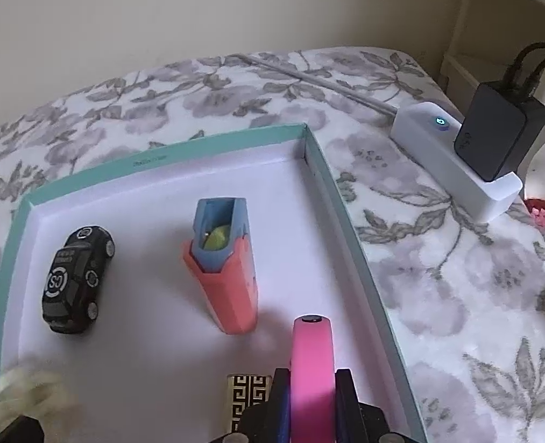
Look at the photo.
(1) What distance is the spot at (106, 345) from the camera at? Reply in plain English.
Solution: 16.5 cm.
(2) I'd like to know which is nearer the camera: the spot at (305, 318) or the spot at (416, 263). Reply in plain English.
Solution: That would be the spot at (305, 318).
(3) Relative to the camera, is the spot at (231, 348) nearer than the spot at (178, 434)? True or false?
Solution: false
(4) Say which is nearer to the lens: the spot at (234, 412) or the spot at (429, 100). Reply in plain English.
Solution: Should be the spot at (234, 412).
(5) In the actual world, the spot at (416, 263) is how far from the spot at (305, 318)? Reply in plain English.
Solution: About 10.5 cm apart.
